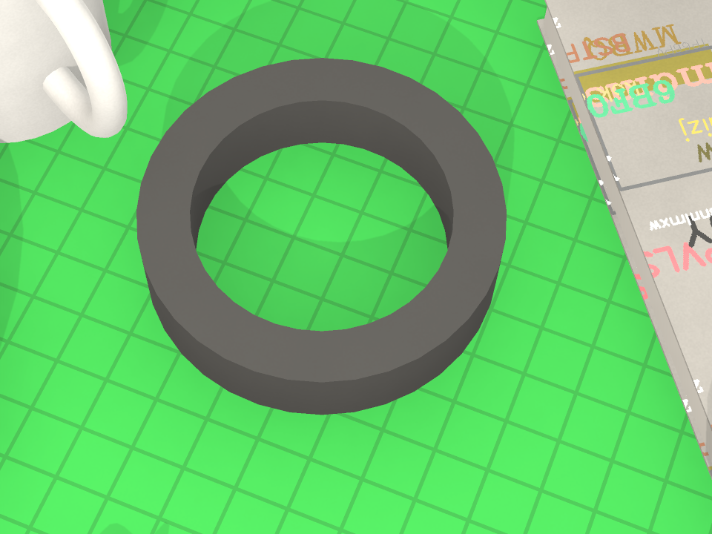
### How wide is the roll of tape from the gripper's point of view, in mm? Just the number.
105

